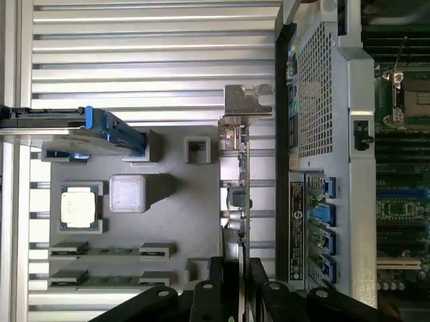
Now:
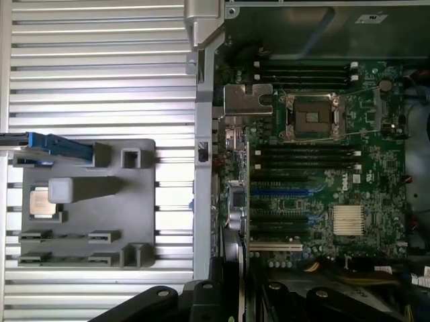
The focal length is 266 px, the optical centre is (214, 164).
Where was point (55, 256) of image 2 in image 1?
[93, 276]
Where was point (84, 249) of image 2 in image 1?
[131, 266]
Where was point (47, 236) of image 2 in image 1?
[84, 251]
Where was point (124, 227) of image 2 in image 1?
[182, 238]
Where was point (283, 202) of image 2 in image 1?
[389, 206]
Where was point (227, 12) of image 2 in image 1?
out of view
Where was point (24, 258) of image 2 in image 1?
[55, 280]
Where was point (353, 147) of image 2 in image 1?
out of view
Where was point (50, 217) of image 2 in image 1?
[88, 226]
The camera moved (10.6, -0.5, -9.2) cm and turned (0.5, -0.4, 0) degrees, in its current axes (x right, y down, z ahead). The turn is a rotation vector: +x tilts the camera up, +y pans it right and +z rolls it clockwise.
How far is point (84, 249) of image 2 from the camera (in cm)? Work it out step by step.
Same point in image 1: (131, 266)
Lens distortion: small
With the camera's turn undone = (131, 266) rotated by (-0.5, 0.4, 0) degrees = (133, 268)
Disparity in x = 133 - 84 = 49 px
Pixels from centre = 133 - 214 = -81 px
Depth = (focal length * move right - pixels from centre * move ahead) / disparity = (266 * 10.6 - (-81) * (-9.2)) / 49 = (2819.6 - 745.2) / 49 = 2074.4 / 49 = 42.3 cm
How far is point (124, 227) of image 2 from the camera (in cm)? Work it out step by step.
Same point in image 1: (182, 238)
Lens distortion: small
With the camera's turn undone = (182, 238) rotated by (-0.5, 0.4, 0) degrees = (184, 240)
Disparity in x = 184 - 124 = 60 px
Pixels from centre = 184 - 214 = -30 px
Depth = (focal length * move right - pixels from centre * move ahead) / disparity = (266 * 10.6 - (-30) * (-9.2)) / 60 = (2819.6 - 276) / 60 = 2543.6 / 60 = 42.4 cm
